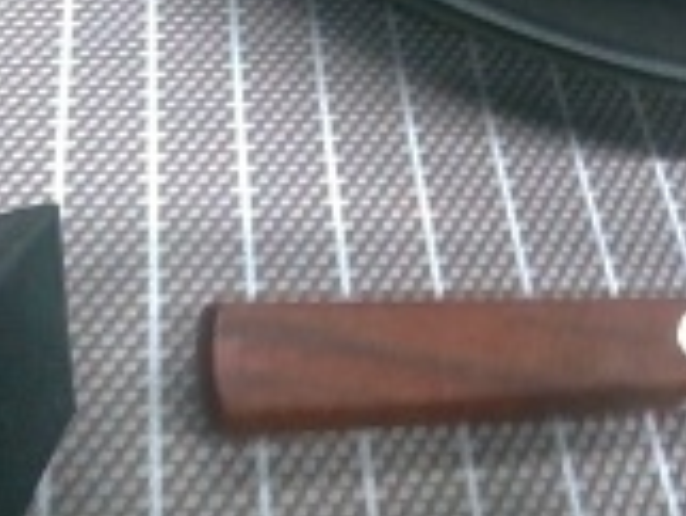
20 cm: is pixel (138, 471) farther than that from the camera?
no
31 cm: is pixel (666, 411) farther than that from the camera?
no
10 cm: is pixel (458, 95) farther than that from the camera?
yes
6.7 cm: is pixel (671, 228) farther than that from the camera?
yes
3.9 cm: is pixel (44, 394) farther than that from the camera?
yes
20 cm: is pixel (573, 151) farther than that from the camera?
no
Based on this photo, what's the distance between pixel (458, 95) and pixel (138, 471)?
Roughly 7.5 cm in a straight line.
